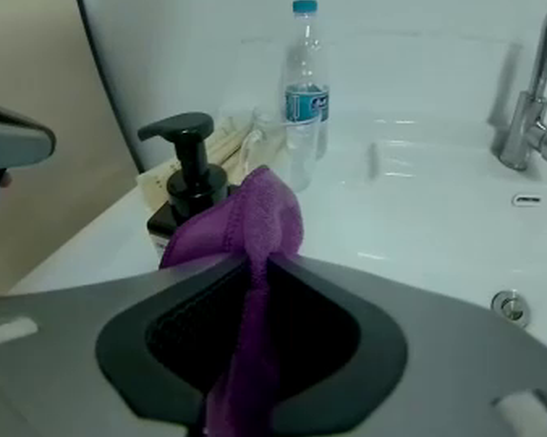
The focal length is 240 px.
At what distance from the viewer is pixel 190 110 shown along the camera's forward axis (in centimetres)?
46.2

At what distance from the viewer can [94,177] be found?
1.657 feet

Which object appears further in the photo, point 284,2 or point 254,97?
point 254,97

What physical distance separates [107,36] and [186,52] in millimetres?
245

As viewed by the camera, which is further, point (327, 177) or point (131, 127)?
point (131, 127)

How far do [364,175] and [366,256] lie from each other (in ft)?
0.378

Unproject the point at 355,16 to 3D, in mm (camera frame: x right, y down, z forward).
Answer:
(126, -282, 263)

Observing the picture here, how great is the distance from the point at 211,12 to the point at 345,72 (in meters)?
0.260

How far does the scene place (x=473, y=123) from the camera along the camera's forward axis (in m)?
0.312

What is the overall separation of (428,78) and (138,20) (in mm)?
566

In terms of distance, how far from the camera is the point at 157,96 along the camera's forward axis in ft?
1.512

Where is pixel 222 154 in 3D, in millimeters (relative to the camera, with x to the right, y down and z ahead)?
(-69, -84, 317)

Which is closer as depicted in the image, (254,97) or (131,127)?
(254,97)

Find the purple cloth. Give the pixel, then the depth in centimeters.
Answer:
(241,214), 12.2 centimeters

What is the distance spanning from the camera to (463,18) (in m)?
0.216

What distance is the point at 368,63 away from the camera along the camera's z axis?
0.306m

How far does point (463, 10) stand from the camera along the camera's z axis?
20.8 centimetres

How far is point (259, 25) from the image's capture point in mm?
308
